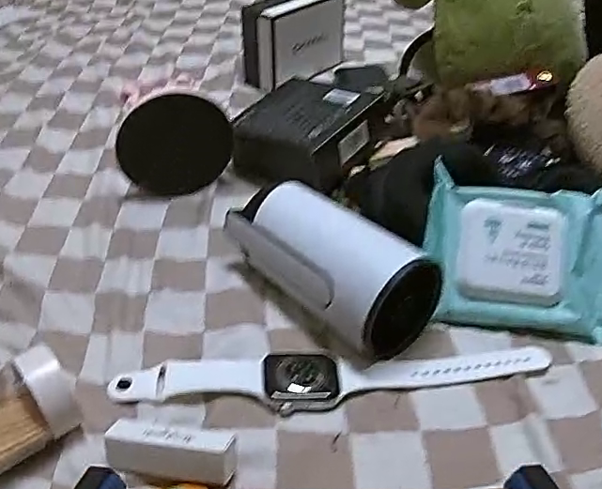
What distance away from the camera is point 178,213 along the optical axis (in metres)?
0.456

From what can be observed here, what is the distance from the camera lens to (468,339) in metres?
0.350

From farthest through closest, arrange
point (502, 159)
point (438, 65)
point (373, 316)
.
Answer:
point (438, 65), point (502, 159), point (373, 316)

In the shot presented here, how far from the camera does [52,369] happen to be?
27.0 cm

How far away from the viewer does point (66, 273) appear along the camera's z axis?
1.286 feet

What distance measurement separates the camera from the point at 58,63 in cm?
66.5

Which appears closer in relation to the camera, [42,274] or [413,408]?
[413,408]

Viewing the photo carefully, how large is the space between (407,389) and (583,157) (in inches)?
9.96

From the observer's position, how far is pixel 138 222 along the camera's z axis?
0.446m

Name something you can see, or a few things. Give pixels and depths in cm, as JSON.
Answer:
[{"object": "toothpick jar", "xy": [0, 417], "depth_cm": 26.5}, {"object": "white watch", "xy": [305, 379], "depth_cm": 31.4}, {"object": "small white box", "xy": [170, 450], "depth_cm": 25.8}, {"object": "teal wipes pack", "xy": [518, 252], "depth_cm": 34.9}, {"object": "white cylinder", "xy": [338, 262], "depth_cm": 32.6}]

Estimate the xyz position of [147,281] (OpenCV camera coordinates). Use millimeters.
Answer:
(-106, 24, 390)

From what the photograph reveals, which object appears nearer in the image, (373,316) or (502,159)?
(373,316)

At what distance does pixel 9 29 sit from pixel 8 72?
0.182 meters

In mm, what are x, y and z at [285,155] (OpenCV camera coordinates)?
(-12, -70, 451)

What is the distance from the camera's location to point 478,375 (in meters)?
0.322

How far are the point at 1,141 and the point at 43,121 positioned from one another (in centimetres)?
5.1

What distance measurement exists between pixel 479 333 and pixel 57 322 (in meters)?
0.275

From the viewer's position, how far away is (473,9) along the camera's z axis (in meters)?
0.497
